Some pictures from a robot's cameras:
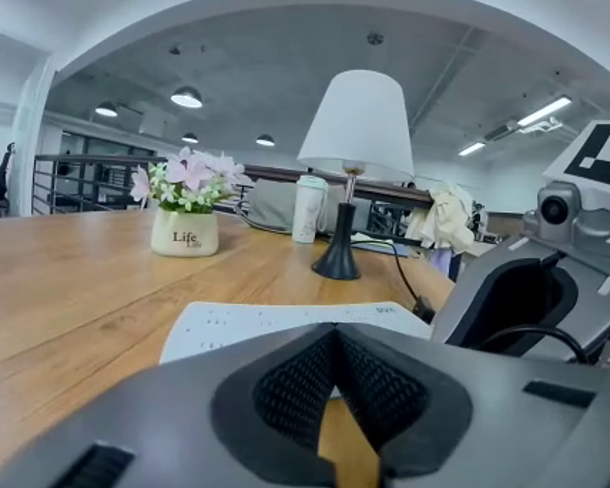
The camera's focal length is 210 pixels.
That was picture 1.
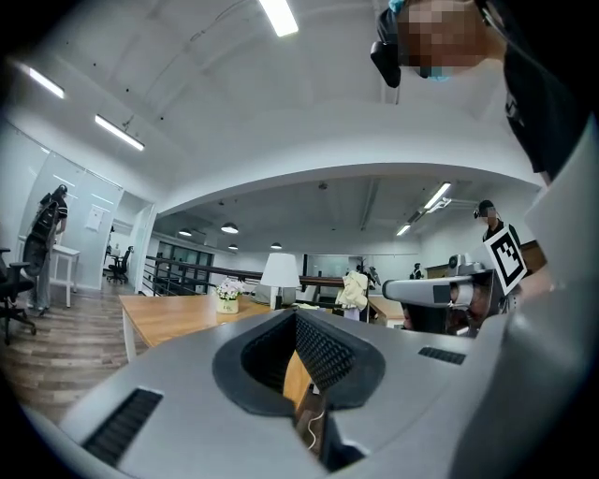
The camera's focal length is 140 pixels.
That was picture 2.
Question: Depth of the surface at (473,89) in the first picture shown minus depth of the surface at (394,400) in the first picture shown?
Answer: Along the optical axis, the surface at (473,89) in the first picture shown lies beyond the surface at (394,400) in the first picture shown by 2255mm.

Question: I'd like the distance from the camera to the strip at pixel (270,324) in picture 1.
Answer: Measured from the camera, the strip at pixel (270,324) in picture 1 is 177mm away.

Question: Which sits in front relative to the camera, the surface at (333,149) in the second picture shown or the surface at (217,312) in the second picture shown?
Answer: From the camera's viewpoint, the closer of the surface at (333,149) in the second picture shown and the surface at (217,312) in the second picture shown is the surface at (217,312) in the second picture shown.

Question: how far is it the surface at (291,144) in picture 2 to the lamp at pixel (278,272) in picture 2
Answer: Going straight from the surface at (291,144) in picture 2 to the lamp at pixel (278,272) in picture 2 covers 1826mm.

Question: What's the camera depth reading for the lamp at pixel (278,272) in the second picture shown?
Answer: The lamp at pixel (278,272) in the second picture shown appears at a camera distance of 674mm.

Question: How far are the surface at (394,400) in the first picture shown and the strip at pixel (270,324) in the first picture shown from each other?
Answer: A string stretched from the surface at (394,400) in the first picture shown to the strip at pixel (270,324) in the first picture shown would measure 127mm.

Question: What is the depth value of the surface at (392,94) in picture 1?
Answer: Seen from the camera, the surface at (392,94) in picture 1 lies at a depth of 280mm.

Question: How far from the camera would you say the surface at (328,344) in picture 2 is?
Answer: The surface at (328,344) in picture 2 sits 67mm from the camera.

